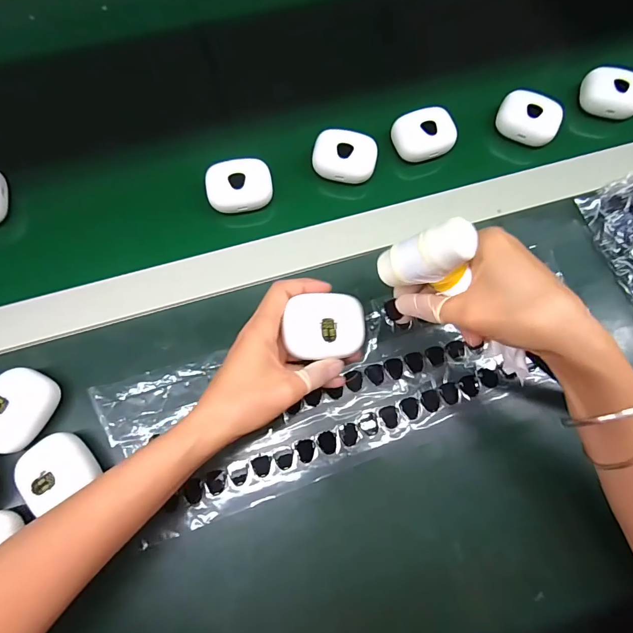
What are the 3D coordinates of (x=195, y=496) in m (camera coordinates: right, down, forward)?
(-0.091, 0.136, 0.299)

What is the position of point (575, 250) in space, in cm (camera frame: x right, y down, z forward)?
(23.5, -5.9, 35.7)

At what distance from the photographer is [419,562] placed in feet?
0.942

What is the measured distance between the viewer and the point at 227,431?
0.236m

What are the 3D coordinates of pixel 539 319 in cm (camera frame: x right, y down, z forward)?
(11.9, 0.2, 21.0)

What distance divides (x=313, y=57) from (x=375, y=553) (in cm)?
72.3

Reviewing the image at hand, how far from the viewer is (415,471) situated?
12.08 inches

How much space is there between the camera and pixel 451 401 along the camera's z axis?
32.4 centimetres

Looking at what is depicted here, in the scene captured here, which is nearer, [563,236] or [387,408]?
[387,408]

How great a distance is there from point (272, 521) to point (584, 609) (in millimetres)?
231

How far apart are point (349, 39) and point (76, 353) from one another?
2.107ft

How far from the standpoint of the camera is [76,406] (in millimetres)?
319

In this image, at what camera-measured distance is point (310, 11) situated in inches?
24.56

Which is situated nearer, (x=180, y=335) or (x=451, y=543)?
(x=451, y=543)

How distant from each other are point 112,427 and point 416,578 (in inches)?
10.06

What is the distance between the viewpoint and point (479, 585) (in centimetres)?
27.9

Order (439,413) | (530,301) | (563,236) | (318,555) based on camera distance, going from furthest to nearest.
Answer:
1. (563,236)
2. (439,413)
3. (318,555)
4. (530,301)

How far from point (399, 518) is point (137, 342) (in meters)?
0.254

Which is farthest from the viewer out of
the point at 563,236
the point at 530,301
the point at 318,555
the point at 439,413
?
the point at 563,236

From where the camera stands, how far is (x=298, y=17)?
2.058 ft

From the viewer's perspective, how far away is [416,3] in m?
0.646

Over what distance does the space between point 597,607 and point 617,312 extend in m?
0.233
